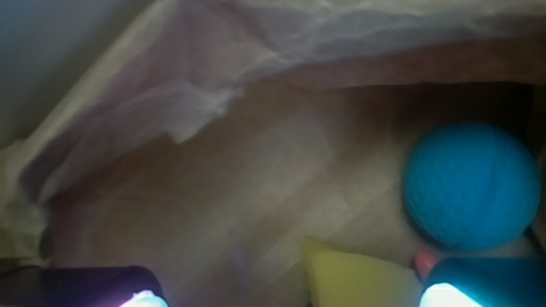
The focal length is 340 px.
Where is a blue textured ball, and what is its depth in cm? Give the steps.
Pixel: (473, 179)
Endpoints: (404, 186), (540, 186)
Size in the image = 540 − 404 = 136 px
Real size ≈ 3.7 cm
Distance = focal length × real size ÷ size in the image = 340 × 3.7 ÷ 136 = 9.2 cm
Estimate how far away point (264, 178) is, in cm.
11.8
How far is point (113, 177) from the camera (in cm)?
11.3
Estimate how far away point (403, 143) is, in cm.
12.4
